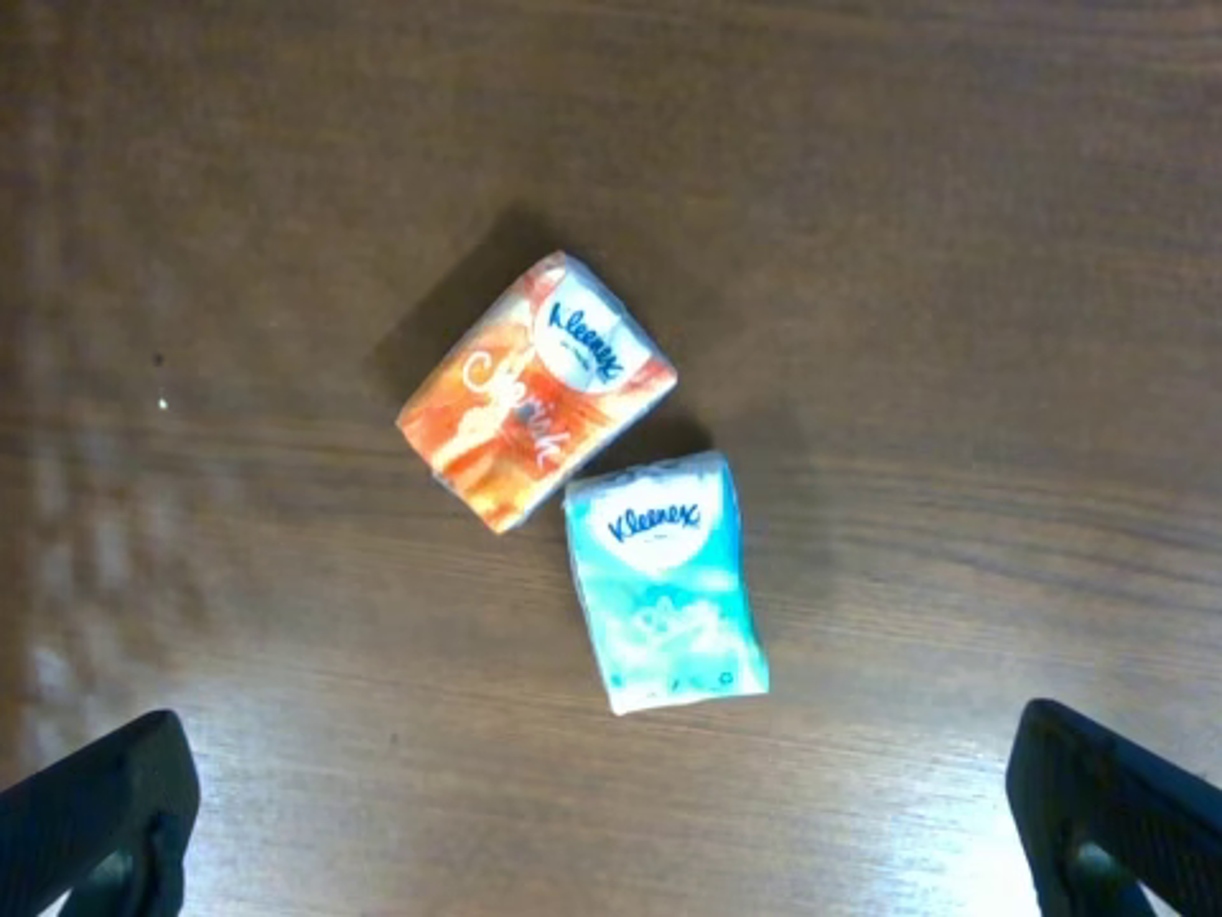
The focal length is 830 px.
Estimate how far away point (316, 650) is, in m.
0.301
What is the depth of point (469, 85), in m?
0.260
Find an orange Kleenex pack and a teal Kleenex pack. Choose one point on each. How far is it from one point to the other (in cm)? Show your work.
Orange Kleenex pack: pixel (551, 378), depth ≈ 25.3 cm
Teal Kleenex pack: pixel (653, 518), depth ≈ 25.2 cm
Offset in the image plane ≈ 5.3 cm
Depth offset = 25.3 - 25.2 = 0.1 cm
Straight-line distance = sqrt(offset in the image plane^2 + depth offset^2) = sqrt(5.3^2 + 0.1^2) = 5.3 cm
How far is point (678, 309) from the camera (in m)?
0.268
